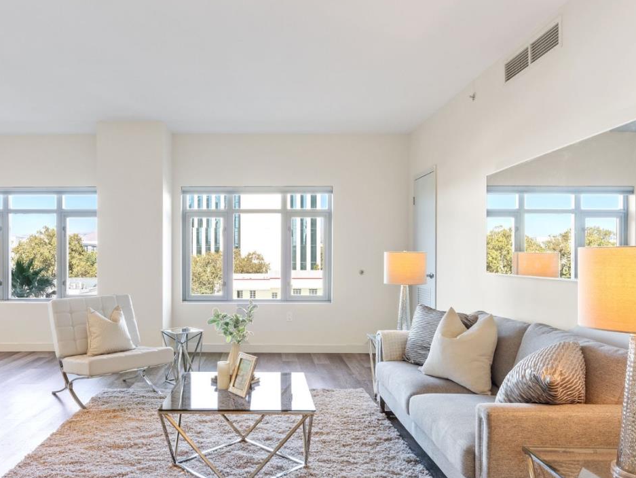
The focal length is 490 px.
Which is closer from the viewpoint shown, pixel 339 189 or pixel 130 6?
pixel 130 6

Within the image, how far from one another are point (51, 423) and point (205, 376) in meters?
1.24

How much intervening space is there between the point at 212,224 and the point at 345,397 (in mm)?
2966

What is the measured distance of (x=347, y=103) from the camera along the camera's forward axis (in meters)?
4.92

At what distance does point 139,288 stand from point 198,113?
203 cm

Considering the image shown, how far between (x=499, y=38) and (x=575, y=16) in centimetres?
59

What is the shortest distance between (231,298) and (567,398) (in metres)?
4.46

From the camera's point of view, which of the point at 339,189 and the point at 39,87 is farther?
the point at 339,189

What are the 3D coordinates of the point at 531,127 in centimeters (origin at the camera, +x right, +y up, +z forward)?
(137, 72, 350)

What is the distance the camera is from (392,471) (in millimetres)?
2723

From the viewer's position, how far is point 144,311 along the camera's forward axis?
5.36 meters

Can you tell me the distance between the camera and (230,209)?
615 cm

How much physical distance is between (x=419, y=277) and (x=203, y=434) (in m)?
2.33

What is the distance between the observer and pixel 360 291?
6180 mm

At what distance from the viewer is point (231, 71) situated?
3.98 meters

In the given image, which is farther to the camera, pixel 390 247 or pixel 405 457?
pixel 390 247

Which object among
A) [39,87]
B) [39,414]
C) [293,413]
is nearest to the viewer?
[293,413]

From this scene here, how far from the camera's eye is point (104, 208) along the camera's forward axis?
17.5 feet

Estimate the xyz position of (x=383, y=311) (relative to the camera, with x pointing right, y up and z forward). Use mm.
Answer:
(774, -902, 6199)

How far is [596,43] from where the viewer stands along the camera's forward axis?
2883 mm

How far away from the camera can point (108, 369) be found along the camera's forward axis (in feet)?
12.0

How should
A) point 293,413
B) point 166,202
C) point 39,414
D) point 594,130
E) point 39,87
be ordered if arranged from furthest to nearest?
point 166,202
point 39,87
point 39,414
point 594,130
point 293,413

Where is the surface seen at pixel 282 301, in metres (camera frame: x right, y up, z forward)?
(-0.47, -0.79, 6.17)
